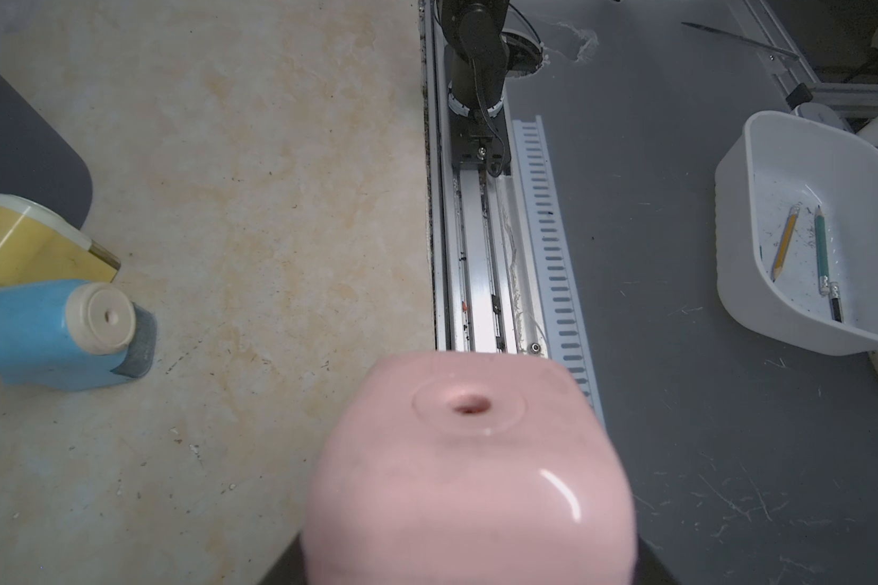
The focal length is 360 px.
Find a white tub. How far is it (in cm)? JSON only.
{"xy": [794, 161], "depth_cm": 39.7}
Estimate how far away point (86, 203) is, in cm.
31.4
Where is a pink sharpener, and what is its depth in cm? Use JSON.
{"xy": [468, 481], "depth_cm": 5.4}
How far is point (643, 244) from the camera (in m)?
0.350
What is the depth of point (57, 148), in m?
0.313
